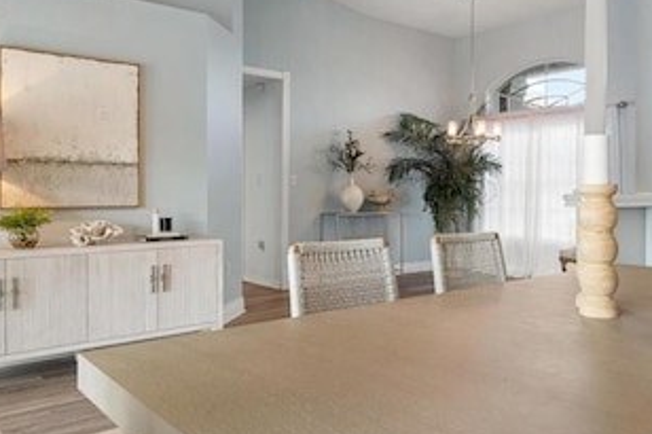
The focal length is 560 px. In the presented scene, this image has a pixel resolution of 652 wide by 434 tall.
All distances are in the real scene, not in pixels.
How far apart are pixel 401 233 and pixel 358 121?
1.53 metres

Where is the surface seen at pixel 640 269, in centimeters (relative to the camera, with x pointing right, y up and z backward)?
(129, -22, -213)

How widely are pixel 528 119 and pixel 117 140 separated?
4.63 metres

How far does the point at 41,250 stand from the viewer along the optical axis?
3.46 m

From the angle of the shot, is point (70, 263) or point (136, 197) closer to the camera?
point (70, 263)

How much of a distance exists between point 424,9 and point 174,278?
171 inches

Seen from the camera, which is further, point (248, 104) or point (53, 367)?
point (248, 104)

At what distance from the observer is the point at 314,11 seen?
248 inches

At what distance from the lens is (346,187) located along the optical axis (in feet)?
21.7

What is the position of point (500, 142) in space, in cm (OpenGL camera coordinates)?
(228, 96, -697)

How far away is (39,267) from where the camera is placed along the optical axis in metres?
3.45

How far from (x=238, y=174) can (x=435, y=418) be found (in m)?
4.31

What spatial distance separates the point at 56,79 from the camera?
386cm

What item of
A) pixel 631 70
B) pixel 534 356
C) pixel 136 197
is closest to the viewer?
pixel 534 356

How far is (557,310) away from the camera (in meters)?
1.47

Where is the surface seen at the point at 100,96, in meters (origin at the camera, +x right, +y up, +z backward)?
(-1.41, 0.80, -3.99)

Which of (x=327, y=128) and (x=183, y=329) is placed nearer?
(x=183, y=329)

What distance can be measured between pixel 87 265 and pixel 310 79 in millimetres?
3499

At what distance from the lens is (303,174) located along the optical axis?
6.36 meters

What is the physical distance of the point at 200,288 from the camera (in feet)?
12.9

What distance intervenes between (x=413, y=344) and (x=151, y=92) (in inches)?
136

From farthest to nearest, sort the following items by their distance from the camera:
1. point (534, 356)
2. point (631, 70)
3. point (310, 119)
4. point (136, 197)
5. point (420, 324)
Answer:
point (310, 119) → point (631, 70) → point (136, 197) → point (420, 324) → point (534, 356)

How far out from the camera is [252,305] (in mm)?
5375
